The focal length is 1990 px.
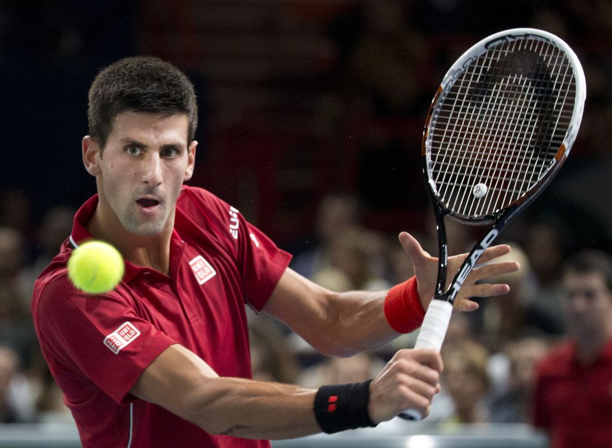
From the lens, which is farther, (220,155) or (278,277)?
(220,155)

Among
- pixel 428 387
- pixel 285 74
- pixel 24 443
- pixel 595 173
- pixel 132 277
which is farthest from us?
pixel 285 74

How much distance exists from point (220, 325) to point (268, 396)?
2.87 feet

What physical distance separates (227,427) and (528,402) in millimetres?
7116

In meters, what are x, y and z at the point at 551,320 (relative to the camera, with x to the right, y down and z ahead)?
(1.68, 0.66, 13.59)

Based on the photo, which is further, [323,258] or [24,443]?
[323,258]

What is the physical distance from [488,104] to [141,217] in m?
1.77

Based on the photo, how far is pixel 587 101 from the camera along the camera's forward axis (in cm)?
1711

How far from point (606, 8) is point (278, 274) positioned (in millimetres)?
13039

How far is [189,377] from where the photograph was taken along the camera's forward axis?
564 cm

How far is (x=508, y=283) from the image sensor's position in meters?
12.8

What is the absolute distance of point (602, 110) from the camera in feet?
55.6

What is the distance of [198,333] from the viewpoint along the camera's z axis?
630 centimetres

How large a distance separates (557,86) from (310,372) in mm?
3287

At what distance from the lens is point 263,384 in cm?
569

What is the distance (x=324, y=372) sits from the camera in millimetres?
12437

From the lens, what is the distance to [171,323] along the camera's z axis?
6.25 m

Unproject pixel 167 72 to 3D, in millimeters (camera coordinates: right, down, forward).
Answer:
(-435, -473, 6223)

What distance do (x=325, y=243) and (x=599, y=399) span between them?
3364mm

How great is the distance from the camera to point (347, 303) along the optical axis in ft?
23.1

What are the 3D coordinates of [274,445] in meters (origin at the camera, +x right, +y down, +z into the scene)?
(-0.18, 1.22, 10.98)

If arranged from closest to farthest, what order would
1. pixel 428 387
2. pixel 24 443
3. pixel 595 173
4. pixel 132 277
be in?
pixel 428 387
pixel 132 277
pixel 24 443
pixel 595 173

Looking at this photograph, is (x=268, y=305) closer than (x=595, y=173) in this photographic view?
Yes
